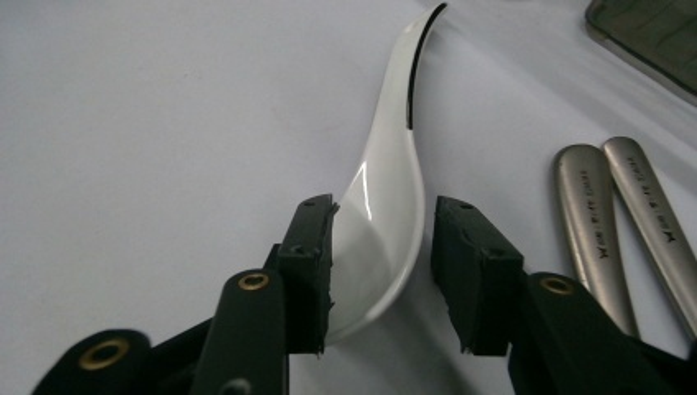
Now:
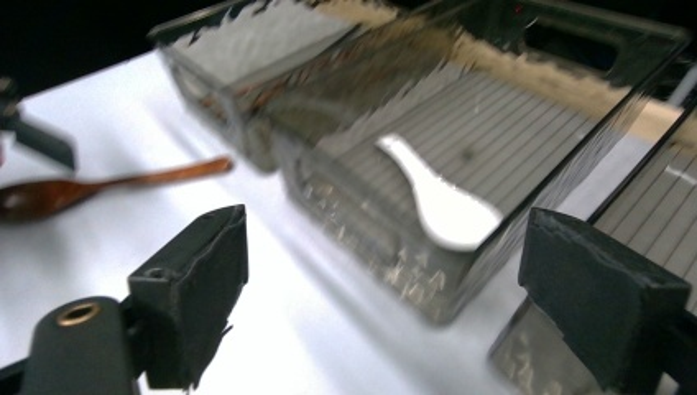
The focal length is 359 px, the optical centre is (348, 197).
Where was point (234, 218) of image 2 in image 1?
on the gripper
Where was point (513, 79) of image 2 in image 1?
out of view
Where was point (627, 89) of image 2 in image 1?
out of view
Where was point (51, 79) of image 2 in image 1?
out of view
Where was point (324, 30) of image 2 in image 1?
out of view
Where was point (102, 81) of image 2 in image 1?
out of view
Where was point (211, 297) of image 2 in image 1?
on the gripper
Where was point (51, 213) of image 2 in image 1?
out of view
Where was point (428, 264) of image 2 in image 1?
out of view
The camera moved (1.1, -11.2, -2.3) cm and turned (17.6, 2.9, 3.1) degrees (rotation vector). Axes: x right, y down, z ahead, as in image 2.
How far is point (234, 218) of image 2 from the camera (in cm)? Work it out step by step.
In image 1: it moves with the camera, so can't triangulate
Depth by eye ≈ 8.3 cm
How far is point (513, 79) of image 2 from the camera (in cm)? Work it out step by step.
In image 1: out of view, so can't triangulate
Depth by eye ≈ 34.8 cm
